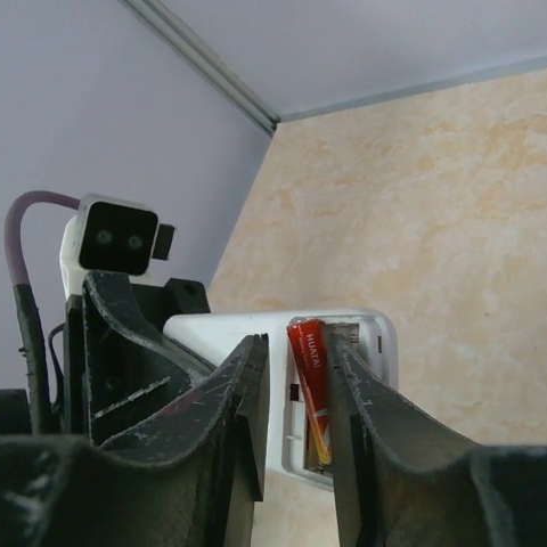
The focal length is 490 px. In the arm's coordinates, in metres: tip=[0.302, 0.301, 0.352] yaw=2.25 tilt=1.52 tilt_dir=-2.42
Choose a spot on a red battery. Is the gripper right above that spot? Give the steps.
Red battery: at (309, 389)
Where the gripper would land: (296, 344)
Gap right in the image ≈ 0.001 m
Gap up in the image ≈ -0.012 m
Image right, in the arm's axes = (cos(yaw), sin(yaw)) = (cos(2.25), sin(2.25)) = (-0.628, 0.778)
Image up, in the arm's axes = (-sin(yaw), cos(yaw)) = (-0.778, -0.628)
Move = gap right · image right + gap up · image up = 0.001 · (-0.628, 0.778) + (-0.012) · (-0.778, -0.628) = (0.009, 0.008) m
New position = tip + move = (0.302, 0.301) + (0.009, 0.008) = (0.311, 0.309) m
Distance to move = √(0.009² + 0.008²) = 0.012 m
Lined up (within 0.02 m)? 0.012 < 0.02, so yes
